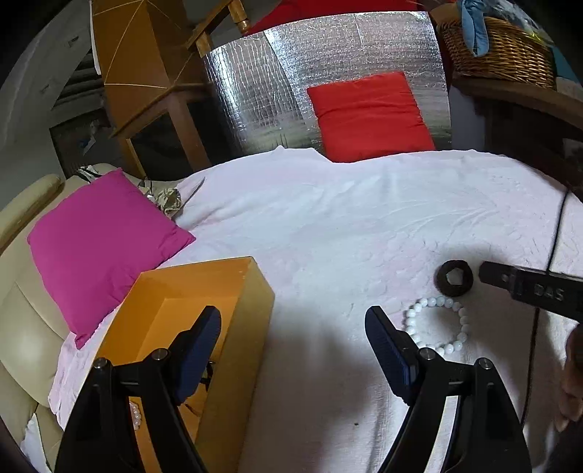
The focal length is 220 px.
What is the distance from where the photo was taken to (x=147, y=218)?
44.4 centimetres

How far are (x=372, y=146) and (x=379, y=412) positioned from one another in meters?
0.717

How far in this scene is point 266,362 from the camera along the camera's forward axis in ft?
0.646

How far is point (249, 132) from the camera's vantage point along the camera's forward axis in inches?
35.76

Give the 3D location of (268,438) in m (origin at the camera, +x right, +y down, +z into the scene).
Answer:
(-0.018, 0.154, 0.135)

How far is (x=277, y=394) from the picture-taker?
168mm

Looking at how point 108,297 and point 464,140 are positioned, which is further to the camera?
point 464,140

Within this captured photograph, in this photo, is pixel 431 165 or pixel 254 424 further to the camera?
pixel 431 165

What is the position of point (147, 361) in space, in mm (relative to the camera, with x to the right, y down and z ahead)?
(-53, 41, 63)

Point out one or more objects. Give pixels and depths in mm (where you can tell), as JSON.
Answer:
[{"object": "black ring-shaped bracelet", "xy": [454, 278]}, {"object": "red cushion", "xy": [370, 115], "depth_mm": 644}, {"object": "wicker basket", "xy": [499, 51]}, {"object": "white bead bracelet", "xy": [436, 325]}, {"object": "orange box", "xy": [242, 345], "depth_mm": 171}, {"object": "pink cushion", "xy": [101, 248], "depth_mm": 352}]

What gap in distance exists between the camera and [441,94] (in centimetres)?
61.0

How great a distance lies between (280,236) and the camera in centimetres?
37.0

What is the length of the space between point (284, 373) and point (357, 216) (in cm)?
25.6

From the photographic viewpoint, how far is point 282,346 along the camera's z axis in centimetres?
20.8

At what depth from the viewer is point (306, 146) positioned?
0.923 metres

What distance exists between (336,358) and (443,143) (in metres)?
1.045

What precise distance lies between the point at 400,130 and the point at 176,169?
90.0 cm

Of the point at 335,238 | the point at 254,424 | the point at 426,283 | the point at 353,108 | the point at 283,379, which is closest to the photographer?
the point at 254,424
